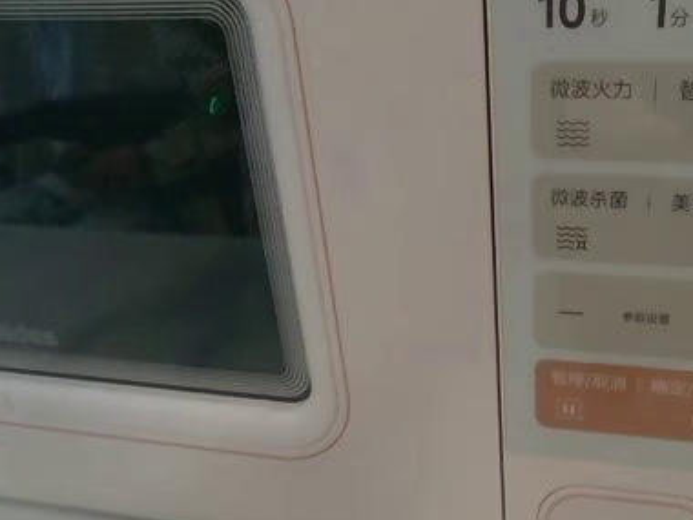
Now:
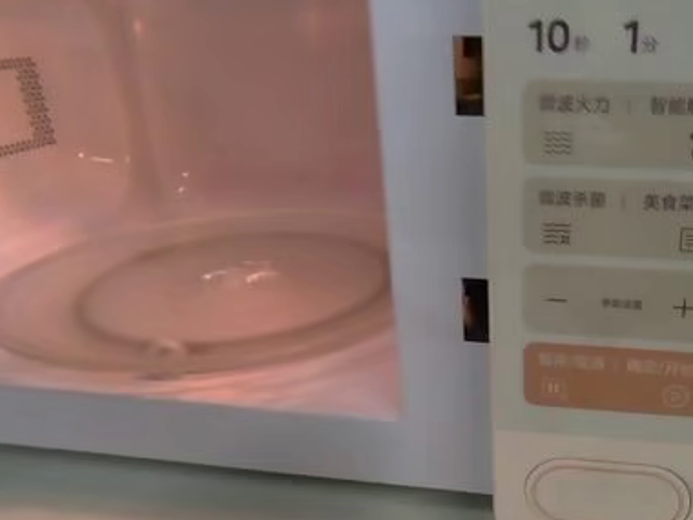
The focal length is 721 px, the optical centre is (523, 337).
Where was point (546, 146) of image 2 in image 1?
[558, 138]
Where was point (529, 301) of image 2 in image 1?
[541, 314]
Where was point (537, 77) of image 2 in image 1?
[547, 58]
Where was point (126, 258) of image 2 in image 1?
hidden
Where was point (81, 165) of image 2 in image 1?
hidden
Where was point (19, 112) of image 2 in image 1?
hidden
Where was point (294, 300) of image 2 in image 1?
hidden
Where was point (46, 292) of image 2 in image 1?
hidden
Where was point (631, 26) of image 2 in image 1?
out of view
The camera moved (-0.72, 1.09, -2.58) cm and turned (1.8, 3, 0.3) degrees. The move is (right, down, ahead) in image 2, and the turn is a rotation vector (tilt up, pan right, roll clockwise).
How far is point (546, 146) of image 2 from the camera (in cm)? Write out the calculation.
Match in image 1: (558, 138)
Lens distortion: small
Corrected for the turn = (558, 138) rotated by (-1.8, -3, -0.3) degrees = (519, 162)
Disparity in x = 519 − 546 = -27 px
Pixels from centre = 519 − 523 = -4 px
Depth = (focal length × move right − pixels from centre × move ahead) ÷ disparity = (721 × (-0.72) − (-4) × (-2.58)) ÷ (-27) = (-519.12 − 10.32) ÷ (-27) = -529.44 ÷ (-27) = 19.6 cm
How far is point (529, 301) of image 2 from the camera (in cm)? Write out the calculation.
Match in image 1: (541, 314)
Lens distortion: small
Corrected for the turn = (541, 314) rotated by (-1.8, -3, -0.3) degrees = (503, 337)
Disparity in y = 337 − 301 = 36 px
Pixels from centre = 337 − 337 = 0 px
Depth = (focal length × move down − pixels from centre × move ahead) ÷ disparity = (721 × 1.09 − 0 × (-2.58)) ÷ 36 = (785.89 − 0) ÷ 36 = 785.89 ÷ 36 = 21.8 cm
